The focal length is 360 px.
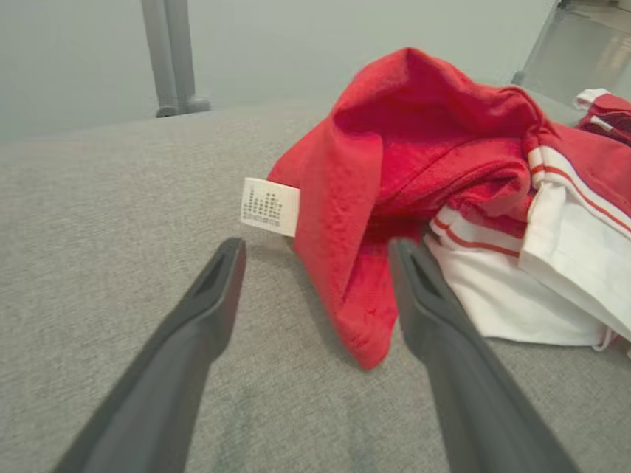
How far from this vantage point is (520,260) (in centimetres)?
18.4

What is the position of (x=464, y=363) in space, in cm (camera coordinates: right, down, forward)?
(2.9, 2.4, 7.0)

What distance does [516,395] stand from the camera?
6.3cm

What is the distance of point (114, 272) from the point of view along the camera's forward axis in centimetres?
19.1

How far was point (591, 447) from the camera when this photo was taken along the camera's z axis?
171 mm

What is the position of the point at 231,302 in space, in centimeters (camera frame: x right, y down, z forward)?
(-2.0, 1.6, 8.6)

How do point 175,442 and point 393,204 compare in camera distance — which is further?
point 393,204

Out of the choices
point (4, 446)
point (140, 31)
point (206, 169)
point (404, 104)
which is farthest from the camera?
point (140, 31)

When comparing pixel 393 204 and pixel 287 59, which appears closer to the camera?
pixel 393 204

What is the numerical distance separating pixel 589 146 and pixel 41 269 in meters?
0.352

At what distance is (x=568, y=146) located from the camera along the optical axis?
23.2 centimetres

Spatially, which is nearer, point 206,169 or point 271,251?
point 271,251

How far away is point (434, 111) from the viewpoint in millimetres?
186

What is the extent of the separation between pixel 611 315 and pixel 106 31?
636mm

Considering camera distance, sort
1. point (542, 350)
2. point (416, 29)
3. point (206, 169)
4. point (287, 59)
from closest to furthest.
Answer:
point (542, 350) < point (206, 169) < point (287, 59) < point (416, 29)

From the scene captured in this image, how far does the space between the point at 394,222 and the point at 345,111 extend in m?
0.088

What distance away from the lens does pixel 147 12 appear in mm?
504

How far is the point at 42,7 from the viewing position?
0.435 metres

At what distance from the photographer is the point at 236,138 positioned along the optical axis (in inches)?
12.41

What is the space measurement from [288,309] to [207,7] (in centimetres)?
56.1

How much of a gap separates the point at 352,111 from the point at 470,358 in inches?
4.81

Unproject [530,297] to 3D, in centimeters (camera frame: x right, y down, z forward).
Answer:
(11.7, 3.3, 19.8)

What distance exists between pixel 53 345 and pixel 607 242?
0.298m
